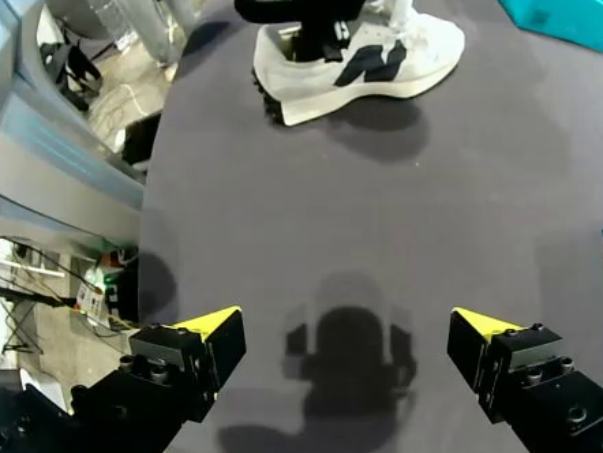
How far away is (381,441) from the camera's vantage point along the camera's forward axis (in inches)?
9.57

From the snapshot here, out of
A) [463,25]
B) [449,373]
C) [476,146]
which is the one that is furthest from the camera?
[463,25]

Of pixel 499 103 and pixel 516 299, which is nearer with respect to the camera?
pixel 516 299

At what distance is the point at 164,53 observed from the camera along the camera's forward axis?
1.345 meters

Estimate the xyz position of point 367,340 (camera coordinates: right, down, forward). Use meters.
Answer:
(0.065, 0.118, 0.274)

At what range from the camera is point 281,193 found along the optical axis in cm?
32.9

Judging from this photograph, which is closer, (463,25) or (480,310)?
(480,310)

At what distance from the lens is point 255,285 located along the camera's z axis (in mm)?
309

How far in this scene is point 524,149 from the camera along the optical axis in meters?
0.285

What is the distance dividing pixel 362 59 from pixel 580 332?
439mm

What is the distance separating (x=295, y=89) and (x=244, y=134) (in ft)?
0.319

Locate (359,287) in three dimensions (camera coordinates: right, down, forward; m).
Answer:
(0.059, 0.063, 0.289)

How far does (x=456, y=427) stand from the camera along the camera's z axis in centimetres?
22.9

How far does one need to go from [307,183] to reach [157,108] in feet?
5.011

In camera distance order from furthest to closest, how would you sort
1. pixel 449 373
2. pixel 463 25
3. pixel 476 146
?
pixel 463 25 > pixel 476 146 > pixel 449 373

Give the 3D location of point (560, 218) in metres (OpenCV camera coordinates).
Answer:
(0.325, -0.004, 0.255)

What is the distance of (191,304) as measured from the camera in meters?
0.316

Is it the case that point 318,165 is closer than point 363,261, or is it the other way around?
point 363,261

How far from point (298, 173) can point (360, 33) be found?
0.178 metres

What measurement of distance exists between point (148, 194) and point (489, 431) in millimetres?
534

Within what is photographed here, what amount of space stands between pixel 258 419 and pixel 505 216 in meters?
0.371

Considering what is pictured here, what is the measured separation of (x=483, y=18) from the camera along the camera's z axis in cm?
34.6

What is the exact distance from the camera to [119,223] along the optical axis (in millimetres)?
664
